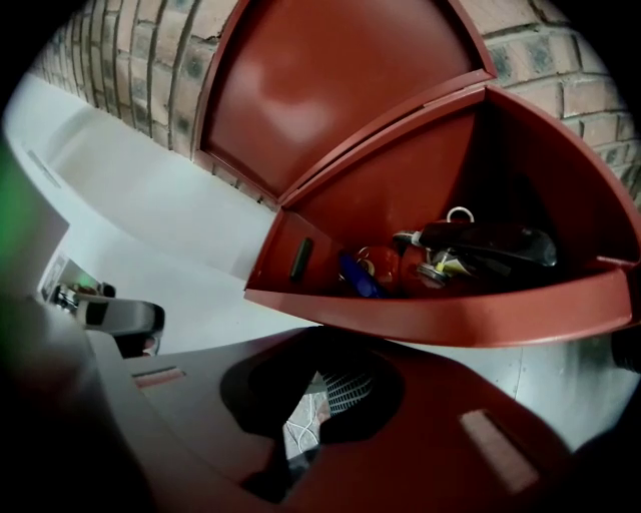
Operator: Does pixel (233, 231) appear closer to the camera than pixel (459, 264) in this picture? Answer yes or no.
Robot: No
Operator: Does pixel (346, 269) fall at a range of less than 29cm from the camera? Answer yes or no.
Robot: Yes
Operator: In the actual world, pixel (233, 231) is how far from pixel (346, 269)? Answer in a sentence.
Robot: It's about 24.3cm.
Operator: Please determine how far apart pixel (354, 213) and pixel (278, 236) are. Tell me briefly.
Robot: Around 14.2cm.
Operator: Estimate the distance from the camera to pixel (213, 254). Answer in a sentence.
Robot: It's roughly 26.4cm from the lens.
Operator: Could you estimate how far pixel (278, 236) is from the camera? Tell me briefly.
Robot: Estimated at 26.8cm.
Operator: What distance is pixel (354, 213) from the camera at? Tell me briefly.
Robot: 25.9cm, roughly.
